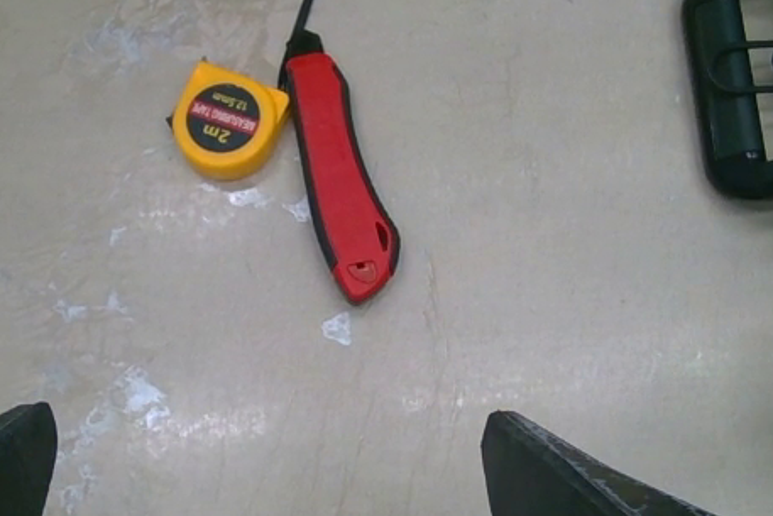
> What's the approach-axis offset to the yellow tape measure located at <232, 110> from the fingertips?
Only counting the approach direction, the yellow tape measure located at <232, 110> is forward of the fingertip plane by 0.259 m.
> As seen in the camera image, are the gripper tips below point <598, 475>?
No.
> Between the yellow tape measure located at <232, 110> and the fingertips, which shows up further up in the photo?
In the photo, the yellow tape measure located at <232, 110> appears further up.
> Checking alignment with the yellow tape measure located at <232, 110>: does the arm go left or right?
Compared with the jaws, the yellow tape measure located at <232, 110> is off to the left.
